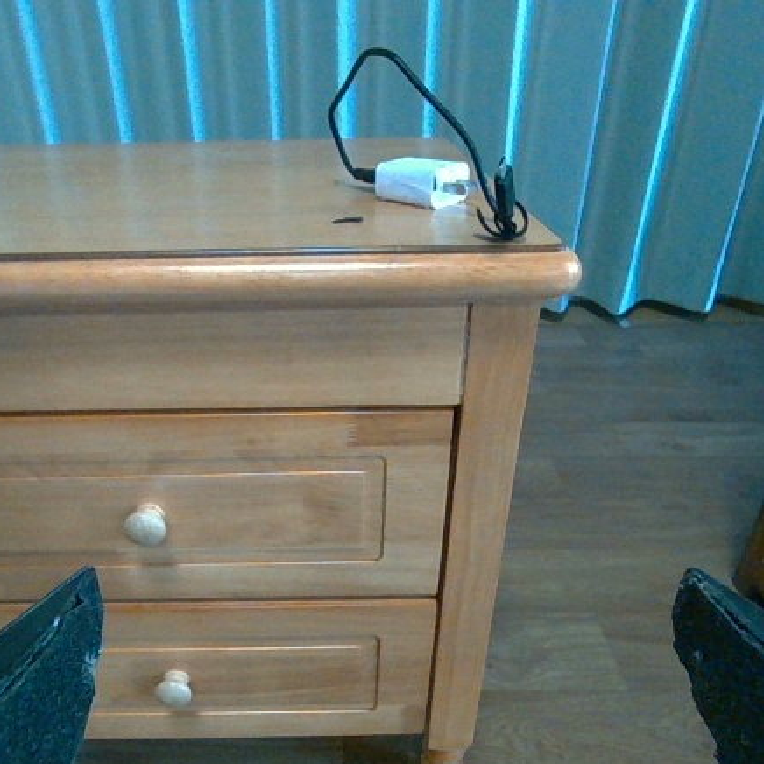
The drawer near (x=134, y=500) lies ahead of the gripper tips, along the gripper axis, by 28 cm.
To line up with the drawer near (x=134, y=500), the gripper must shift left.
